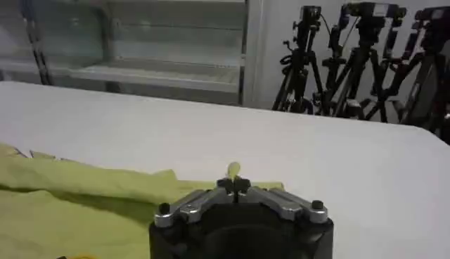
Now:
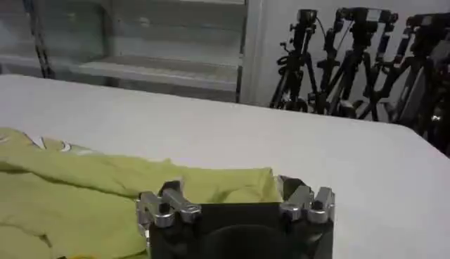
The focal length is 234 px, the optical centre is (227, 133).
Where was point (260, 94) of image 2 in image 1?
[263, 95]
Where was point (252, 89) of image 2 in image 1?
[255, 90]
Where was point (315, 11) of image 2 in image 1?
[319, 8]
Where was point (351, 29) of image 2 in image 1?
[357, 26]
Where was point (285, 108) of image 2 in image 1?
[289, 109]
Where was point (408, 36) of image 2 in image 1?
[417, 31]
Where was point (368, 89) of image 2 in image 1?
[375, 87]
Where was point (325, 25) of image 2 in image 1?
[329, 22]
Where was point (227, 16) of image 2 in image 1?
[228, 16]
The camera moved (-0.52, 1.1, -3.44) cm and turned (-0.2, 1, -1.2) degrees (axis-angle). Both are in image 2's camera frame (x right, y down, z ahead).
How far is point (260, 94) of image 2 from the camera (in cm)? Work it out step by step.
Match in image 1: (263, 95)
Lens distortion: small
Without the rotation = (263, 95) rotated by (0.2, -1, 1.2) degrees = (260, 95)
Shift in y = 95 - 94 = 1 px, too small to triangulate
Estimated depth ≈ 155.6 cm
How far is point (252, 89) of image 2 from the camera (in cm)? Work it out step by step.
Match in image 1: (255, 90)
Lens distortion: small
Without the rotation = (255, 90) rotated by (0.2, -1, 1.2) degrees = (252, 90)
Shift in y = 90 - 89 = 1 px, too small to triangulate
Estimated depth ≈ 154.7 cm
